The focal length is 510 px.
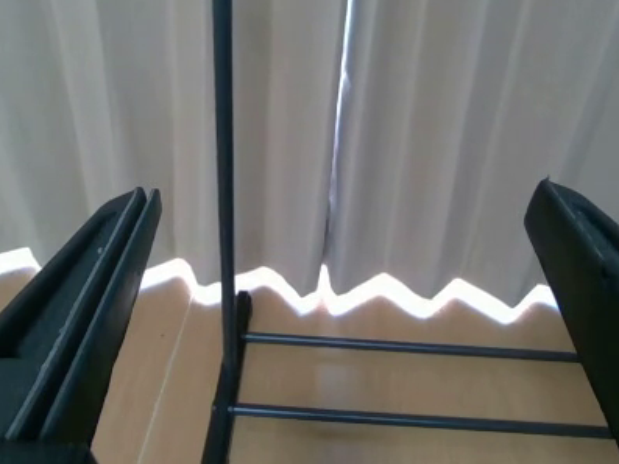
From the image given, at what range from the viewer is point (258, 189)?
98.8 cm

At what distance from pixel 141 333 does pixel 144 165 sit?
0.32 meters

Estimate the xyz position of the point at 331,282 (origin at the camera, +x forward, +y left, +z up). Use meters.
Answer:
(1.080, -0.044, -0.107)

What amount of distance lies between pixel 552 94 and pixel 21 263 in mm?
1104

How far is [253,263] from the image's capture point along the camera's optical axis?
109.5cm

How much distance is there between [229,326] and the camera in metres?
0.85

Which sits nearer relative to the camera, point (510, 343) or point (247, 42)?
point (247, 42)

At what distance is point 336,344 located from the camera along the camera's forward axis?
986 mm

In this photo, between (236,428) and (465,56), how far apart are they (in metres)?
0.71

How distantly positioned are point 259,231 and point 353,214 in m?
0.20

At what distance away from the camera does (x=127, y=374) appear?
903 millimetres

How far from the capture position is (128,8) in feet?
2.59

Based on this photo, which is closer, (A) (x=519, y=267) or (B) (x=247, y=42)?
(B) (x=247, y=42)

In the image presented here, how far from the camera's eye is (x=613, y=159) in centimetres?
89.3

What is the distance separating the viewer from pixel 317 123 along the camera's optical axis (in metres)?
0.88

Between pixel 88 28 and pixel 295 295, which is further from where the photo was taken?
pixel 295 295

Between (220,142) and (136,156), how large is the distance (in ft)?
1.09

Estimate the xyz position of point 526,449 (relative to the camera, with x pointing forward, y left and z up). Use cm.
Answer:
(84.3, -35.8, -36.0)

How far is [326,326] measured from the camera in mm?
1029

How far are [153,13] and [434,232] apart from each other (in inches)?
25.04

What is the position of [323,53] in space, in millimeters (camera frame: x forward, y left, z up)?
(811, -21, 287)
